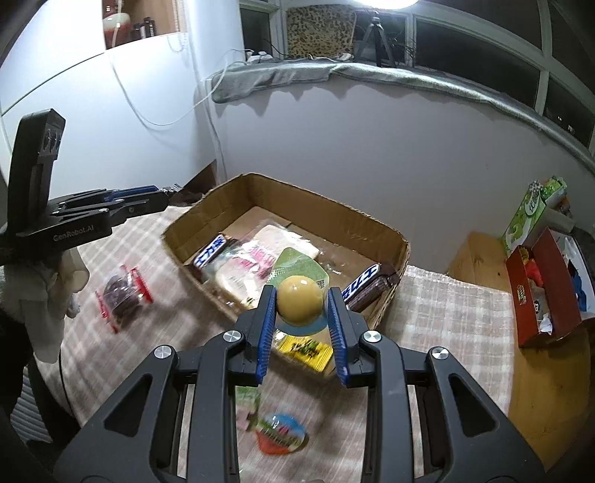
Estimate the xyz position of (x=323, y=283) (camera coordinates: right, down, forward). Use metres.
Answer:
(0.014, 0.027, 0.127)

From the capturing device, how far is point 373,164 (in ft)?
2.031

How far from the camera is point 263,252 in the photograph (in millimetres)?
252

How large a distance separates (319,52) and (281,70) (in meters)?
0.664

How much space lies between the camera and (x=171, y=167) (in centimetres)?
62.8

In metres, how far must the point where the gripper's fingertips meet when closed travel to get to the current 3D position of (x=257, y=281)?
0.113

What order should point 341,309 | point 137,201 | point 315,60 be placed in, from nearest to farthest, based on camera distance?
point 341,309 < point 137,201 < point 315,60

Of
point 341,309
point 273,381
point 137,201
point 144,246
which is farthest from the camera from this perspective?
point 144,246

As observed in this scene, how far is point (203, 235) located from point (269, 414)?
24.8cm

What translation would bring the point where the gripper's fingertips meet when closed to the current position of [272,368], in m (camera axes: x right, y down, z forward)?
(-0.027, 0.097, 0.071)

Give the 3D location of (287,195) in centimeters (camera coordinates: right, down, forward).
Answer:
(-1.5, -5.4, 31.4)

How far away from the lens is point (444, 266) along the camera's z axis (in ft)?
2.530

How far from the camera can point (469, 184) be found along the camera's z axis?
52.5cm

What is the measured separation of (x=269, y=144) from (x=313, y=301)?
68.0 cm

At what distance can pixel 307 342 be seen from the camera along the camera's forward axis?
203mm

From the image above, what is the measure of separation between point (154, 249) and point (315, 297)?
32.2 centimetres

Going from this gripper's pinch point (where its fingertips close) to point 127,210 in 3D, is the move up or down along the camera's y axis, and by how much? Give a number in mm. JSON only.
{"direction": "up", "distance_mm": 56}

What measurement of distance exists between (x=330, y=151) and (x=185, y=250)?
1.666 feet

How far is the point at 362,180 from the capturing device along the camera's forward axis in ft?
2.194

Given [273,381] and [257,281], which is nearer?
[273,381]

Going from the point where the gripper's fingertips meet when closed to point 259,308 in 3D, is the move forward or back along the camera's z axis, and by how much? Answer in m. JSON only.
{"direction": "back", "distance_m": 0.030}

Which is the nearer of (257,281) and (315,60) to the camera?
(257,281)

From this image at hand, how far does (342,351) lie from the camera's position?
7.2 cm

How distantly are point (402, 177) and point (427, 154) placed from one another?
0.347 feet

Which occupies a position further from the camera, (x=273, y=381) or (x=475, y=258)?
(x=475, y=258)

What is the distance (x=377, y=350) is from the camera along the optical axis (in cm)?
6.8

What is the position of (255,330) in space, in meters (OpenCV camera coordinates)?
(-0.017, 0.038, 0.084)
